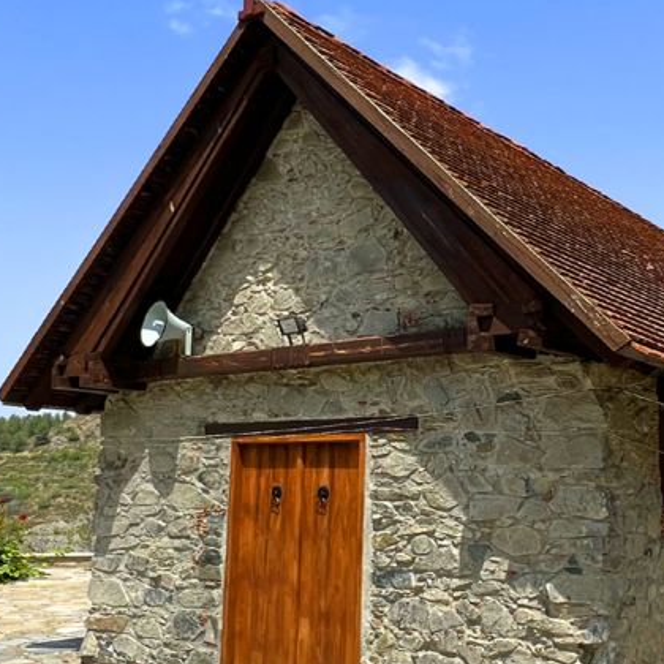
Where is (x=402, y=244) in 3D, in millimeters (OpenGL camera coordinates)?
(588, 736, -8045)

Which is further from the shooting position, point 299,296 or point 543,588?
point 299,296

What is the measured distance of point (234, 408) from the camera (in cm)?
887

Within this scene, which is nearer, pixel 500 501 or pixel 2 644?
pixel 500 501

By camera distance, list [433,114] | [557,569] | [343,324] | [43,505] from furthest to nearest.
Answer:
[43,505] > [433,114] > [343,324] > [557,569]

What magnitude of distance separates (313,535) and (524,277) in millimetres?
2910

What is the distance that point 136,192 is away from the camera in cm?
908

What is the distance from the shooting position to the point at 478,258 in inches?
280

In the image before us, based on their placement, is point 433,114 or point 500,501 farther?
point 433,114

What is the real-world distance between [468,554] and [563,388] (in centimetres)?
143

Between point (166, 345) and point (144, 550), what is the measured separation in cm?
197

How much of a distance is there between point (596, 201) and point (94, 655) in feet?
27.2

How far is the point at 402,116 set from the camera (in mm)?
8415

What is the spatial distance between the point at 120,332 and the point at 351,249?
247cm

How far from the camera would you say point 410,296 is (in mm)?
7900

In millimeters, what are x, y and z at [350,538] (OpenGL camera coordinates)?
(147, -1684, -7926)

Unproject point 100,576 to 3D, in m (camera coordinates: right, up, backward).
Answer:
(-2.27, -2.39, -9.43)

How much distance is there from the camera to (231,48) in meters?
8.72

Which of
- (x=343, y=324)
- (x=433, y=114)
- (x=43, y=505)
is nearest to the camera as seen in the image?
(x=343, y=324)

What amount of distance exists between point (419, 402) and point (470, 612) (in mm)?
1627

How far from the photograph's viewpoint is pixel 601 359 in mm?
6895

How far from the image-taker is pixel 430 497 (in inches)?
295

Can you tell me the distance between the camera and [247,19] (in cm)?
863
